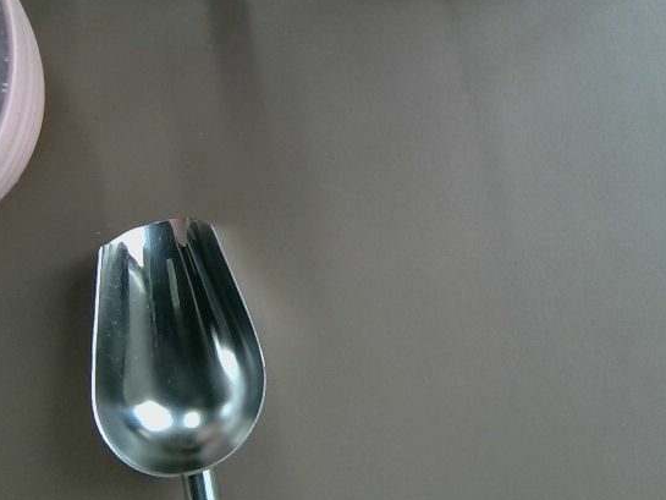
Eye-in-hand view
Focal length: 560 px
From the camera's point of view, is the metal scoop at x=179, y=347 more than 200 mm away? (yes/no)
yes

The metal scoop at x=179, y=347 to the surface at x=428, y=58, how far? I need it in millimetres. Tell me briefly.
About 237 mm apart.

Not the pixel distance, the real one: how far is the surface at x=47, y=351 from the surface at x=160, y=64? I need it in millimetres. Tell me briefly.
roughly 194 mm

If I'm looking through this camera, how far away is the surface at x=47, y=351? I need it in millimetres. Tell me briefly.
That's 351 mm.

